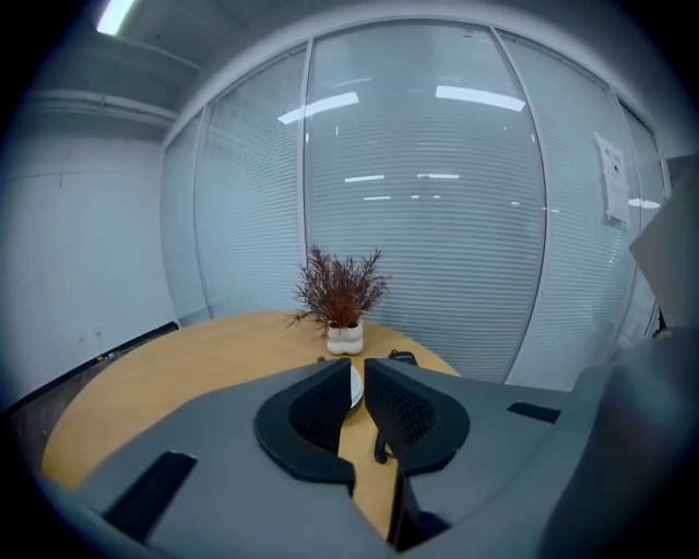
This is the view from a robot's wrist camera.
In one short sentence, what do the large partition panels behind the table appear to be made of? The large partition panels appear to be made of glass.
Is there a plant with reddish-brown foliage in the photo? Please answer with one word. Yes
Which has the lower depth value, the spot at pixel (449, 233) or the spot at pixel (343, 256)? The spot at pixel (449, 233).
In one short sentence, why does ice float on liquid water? Ice floats because it is less dense than liquid water.
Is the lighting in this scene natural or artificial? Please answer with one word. Artificial
